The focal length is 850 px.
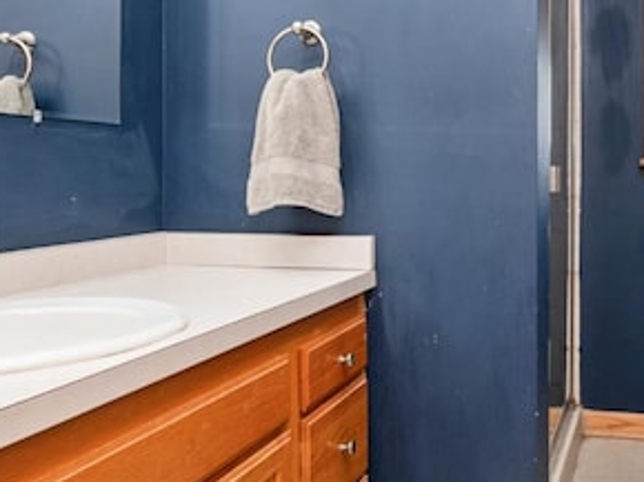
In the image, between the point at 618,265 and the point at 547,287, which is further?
the point at 618,265

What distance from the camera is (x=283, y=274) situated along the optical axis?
1.94 metres

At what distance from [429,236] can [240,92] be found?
0.57 meters

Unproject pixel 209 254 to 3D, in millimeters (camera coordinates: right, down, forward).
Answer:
(-268, 27, 2105)

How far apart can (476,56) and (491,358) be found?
0.68 metres

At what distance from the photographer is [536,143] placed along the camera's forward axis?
6.04 feet

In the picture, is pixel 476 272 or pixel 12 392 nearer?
pixel 12 392

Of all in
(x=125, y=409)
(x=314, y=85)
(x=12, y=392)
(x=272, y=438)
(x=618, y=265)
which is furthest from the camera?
(x=618, y=265)

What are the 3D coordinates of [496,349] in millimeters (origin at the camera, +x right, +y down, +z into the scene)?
(391, 239, 1919)

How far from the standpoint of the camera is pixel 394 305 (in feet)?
6.53

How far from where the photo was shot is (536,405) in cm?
192

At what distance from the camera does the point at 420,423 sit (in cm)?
199

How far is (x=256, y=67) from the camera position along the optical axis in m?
2.03

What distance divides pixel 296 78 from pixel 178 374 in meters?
0.83

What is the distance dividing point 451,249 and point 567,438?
143 centimetres

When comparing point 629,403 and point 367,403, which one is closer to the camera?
point 367,403

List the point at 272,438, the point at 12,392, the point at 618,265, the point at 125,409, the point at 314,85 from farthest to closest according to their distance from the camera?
1. the point at 618,265
2. the point at 314,85
3. the point at 272,438
4. the point at 125,409
5. the point at 12,392

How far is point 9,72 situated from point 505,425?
1.28m

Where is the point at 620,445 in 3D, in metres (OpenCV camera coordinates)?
(1.14, 0.77, 3.29)

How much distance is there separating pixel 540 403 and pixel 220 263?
0.81 m

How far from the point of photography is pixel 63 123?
1805 millimetres

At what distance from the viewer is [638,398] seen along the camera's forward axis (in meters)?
3.38

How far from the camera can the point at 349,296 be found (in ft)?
6.11
